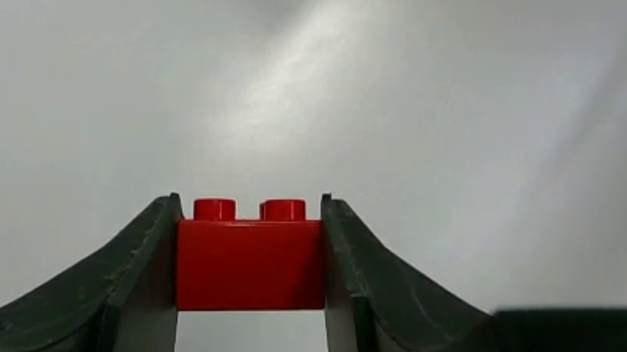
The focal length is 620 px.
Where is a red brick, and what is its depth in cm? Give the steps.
Pixel: (250, 264)
Edge pixels: (250, 220), (250, 308)
Apparent size = 308 − 220 = 88 px
True size ≈ 1.8 cm
Distance from the camera = focal length × true size ÷ apparent size = 620 × 1.8 ÷ 88 = 12.7 cm
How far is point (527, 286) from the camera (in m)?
0.35
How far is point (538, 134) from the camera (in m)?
0.36
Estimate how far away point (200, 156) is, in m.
0.34
